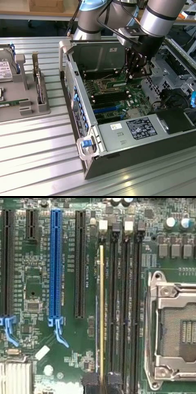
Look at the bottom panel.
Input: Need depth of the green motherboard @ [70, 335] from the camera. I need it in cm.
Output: 26.8 centimetres
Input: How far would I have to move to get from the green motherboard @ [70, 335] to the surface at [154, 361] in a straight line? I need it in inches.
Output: 3.0 inches
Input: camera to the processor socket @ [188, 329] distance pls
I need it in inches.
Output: 10.6 inches
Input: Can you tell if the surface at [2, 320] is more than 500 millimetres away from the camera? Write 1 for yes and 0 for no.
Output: 0
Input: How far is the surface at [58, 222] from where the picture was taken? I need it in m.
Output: 0.258 metres
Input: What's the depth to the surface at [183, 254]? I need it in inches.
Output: 10.5 inches
